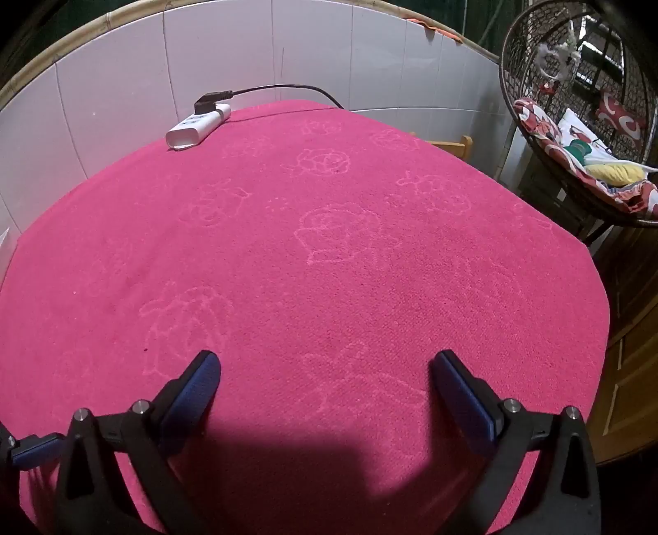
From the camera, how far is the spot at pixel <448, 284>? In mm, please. 124 mm
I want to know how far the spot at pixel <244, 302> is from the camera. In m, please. 0.121 m
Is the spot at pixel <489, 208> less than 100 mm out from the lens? nope
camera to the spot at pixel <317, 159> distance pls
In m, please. 0.216 m
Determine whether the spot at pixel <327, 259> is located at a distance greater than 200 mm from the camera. nope
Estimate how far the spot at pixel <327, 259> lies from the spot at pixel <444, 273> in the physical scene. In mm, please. 66 mm
